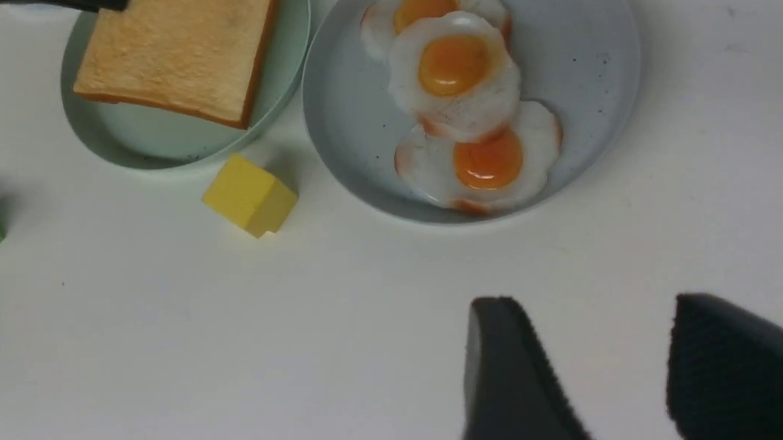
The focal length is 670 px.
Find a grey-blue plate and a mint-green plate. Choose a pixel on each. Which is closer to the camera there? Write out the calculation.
Grey-blue plate: at (574, 41), depth ~ 37.9 cm
Mint-green plate: at (142, 137), depth ~ 45.9 cm
Depths: 37.9 < 45.9
Closer to the camera: grey-blue plate
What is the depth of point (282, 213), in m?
0.398
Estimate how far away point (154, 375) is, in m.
0.399
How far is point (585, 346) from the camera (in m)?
0.328
